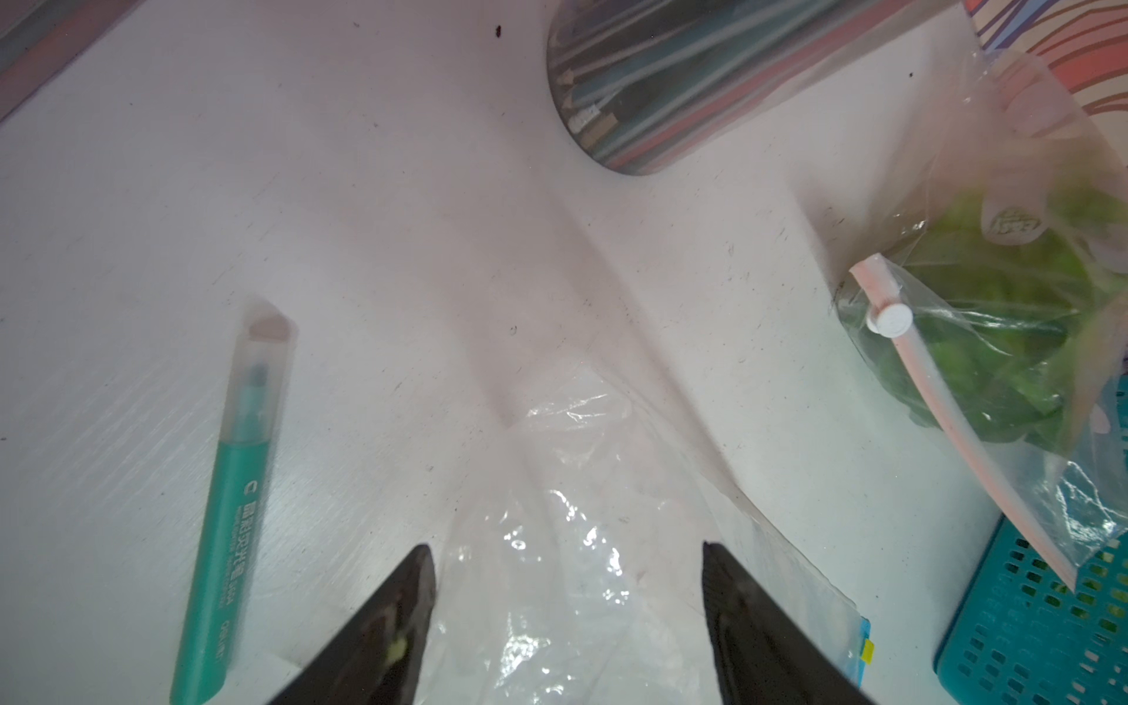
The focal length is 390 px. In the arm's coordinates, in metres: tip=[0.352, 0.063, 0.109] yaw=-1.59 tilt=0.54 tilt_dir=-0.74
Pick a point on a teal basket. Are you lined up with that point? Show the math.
Teal basket: pixel (996, 667)
Going straight down, the gripper lands at: (492, 448)
Offset right in the picture ≈ 0.364 m
Offset up in the picture ≈ -0.187 m
Picture right, in the arm's axes = (cos(yaw), sin(yaw)) = (cos(-1.59), sin(-1.59)) = (-0.019, -1.000)
Picture up, in the arm's axes = (-sin(yaw), cos(yaw)) = (1.000, -0.019)
Move = offset right × picture right + offset up × picture up = 0.364 × (-0.019, -1.000) + (-0.187) × (1.000, -0.019) = (-0.194, -0.360) m
Goal = tip + move = (0.352, 0.063) + (-0.194, -0.360) = (0.158, -0.297) m
Length of the move = √((-0.194)² + (-0.360)²) = 0.409 m
Lined up (within 0.02 m)? 0.409 ≥ 0.02, so no
